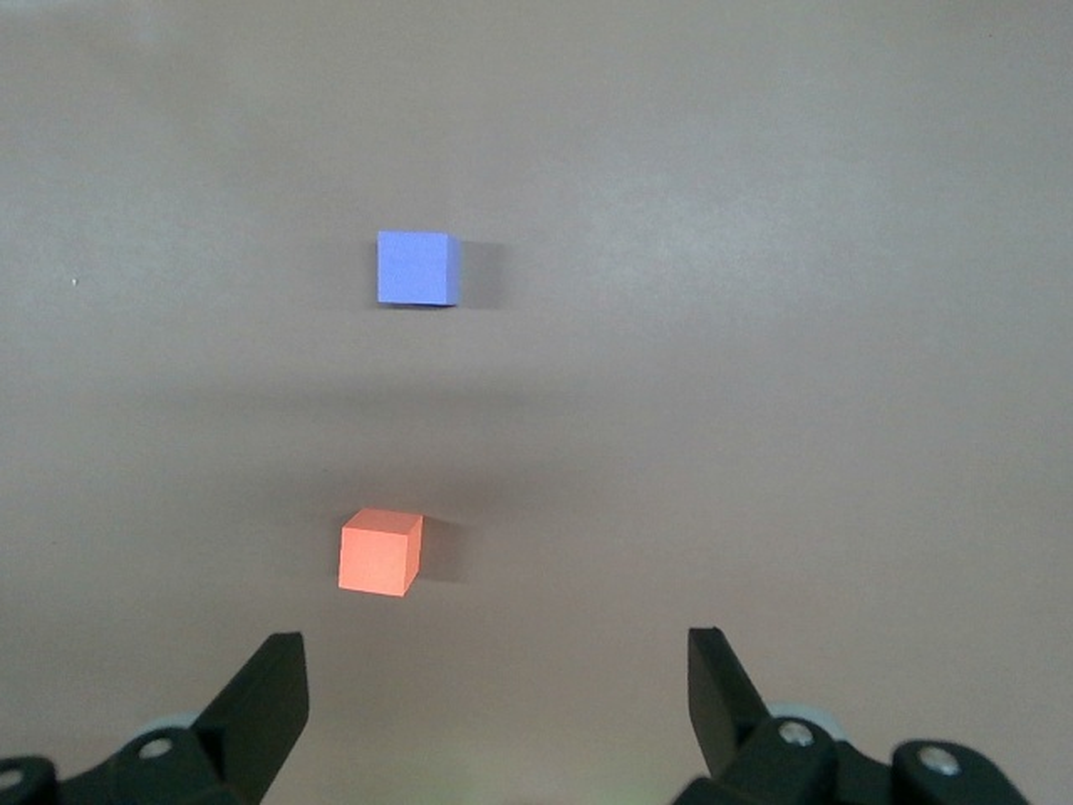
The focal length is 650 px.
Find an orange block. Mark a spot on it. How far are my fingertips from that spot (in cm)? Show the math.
Where the fingertips would meet: pixel (498, 641), depth ≈ 16.4 cm
Orange block: pixel (383, 552), depth ≈ 59.3 cm
Forward = object depth − fingertip depth = 59.3 − 16.4 = 42.9 cm
Right of the fingertips ≈ -13.3 cm
Down from the fingertips ≈ 7.5 cm
Distance = √(forward² + right² + down²) = √(42.9² + (-13.3)² + 7.5²) = 45.5 cm
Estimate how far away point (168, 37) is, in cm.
58.8
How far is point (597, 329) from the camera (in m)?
0.61
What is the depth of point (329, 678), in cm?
68.5
